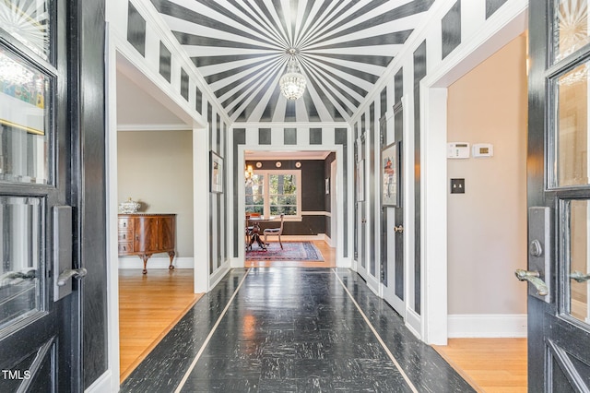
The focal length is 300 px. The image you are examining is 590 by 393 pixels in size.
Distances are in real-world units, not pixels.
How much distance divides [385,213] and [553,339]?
235 cm

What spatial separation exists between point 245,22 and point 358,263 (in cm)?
378

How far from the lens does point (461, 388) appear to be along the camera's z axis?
1.83m

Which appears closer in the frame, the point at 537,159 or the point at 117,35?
the point at 537,159

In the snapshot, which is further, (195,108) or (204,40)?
(195,108)

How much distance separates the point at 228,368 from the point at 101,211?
1316 millimetres

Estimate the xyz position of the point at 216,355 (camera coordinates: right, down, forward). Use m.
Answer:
(-0.59, 1.18, 2.22)

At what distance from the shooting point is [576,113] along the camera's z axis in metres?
1.05

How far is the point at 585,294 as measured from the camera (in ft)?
3.31

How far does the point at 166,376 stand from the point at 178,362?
18 cm

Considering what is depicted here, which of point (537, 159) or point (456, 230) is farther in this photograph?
point (456, 230)

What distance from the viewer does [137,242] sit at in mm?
4668

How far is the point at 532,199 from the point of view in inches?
47.6

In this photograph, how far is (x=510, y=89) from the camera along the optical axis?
2.59 metres

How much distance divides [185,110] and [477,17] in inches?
101

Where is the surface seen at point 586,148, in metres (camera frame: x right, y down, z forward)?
(0.99, -0.16, 1.02)

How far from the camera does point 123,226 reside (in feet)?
15.3

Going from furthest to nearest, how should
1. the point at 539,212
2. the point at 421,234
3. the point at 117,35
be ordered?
1. the point at 421,234
2. the point at 117,35
3. the point at 539,212

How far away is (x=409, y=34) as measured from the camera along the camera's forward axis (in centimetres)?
258

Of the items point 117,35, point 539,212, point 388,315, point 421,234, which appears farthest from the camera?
point 388,315

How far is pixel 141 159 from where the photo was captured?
530 centimetres

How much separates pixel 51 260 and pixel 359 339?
7.18 feet

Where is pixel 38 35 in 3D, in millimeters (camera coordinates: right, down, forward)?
(-1037, -650, 1203)
